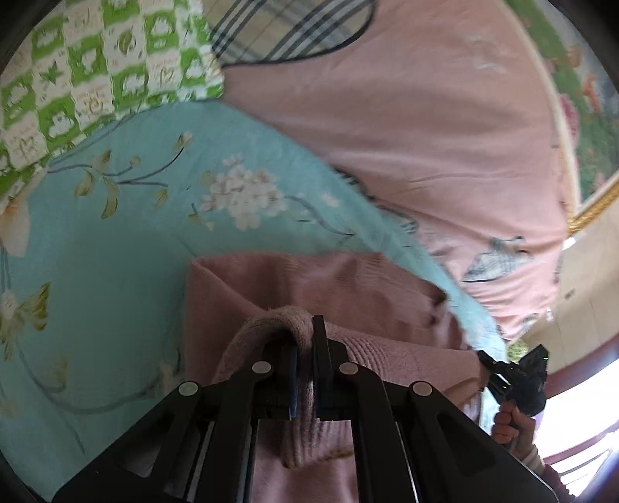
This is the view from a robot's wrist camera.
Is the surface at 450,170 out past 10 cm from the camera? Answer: yes
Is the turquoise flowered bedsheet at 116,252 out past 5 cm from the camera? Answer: yes
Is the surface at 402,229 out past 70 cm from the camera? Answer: no
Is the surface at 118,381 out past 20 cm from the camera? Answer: no
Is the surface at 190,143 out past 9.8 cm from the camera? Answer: yes
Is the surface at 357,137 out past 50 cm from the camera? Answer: no
